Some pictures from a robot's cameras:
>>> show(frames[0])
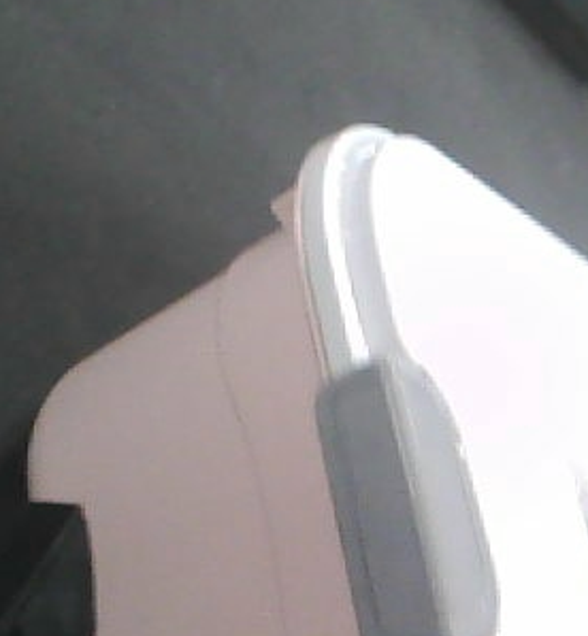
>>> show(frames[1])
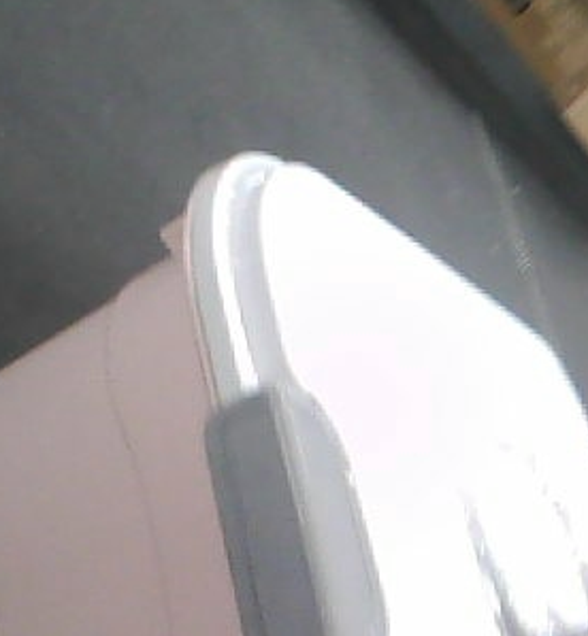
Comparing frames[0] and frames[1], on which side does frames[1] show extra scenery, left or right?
right
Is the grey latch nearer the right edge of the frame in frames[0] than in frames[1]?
yes
